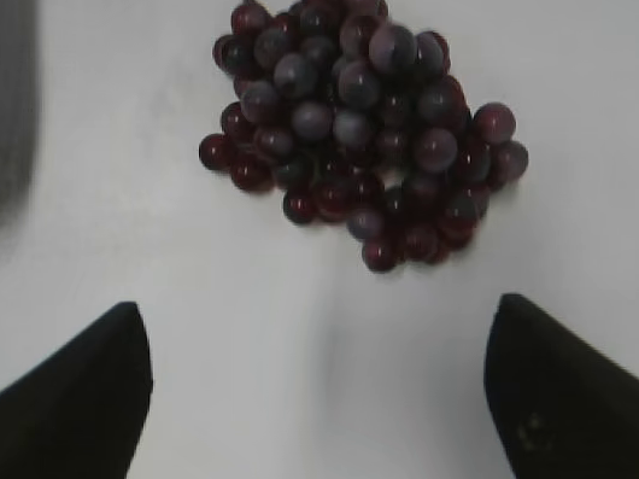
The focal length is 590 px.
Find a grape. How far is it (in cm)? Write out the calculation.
Position in the image: (357, 115)
Edge pixels: (334, 124), (370, 137)
Size in the image = √((370 - 334)² + (137 - 124)²) = 38 px
Real size ≈ 1.6 cm
Depth = focal length × real size / size in the image = 590 × 1.6 / 38 = 24.8 cm
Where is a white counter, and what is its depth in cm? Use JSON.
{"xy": [617, 103], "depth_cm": 28.3}
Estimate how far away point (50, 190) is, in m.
0.270
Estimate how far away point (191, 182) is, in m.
0.274
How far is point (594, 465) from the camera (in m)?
0.080
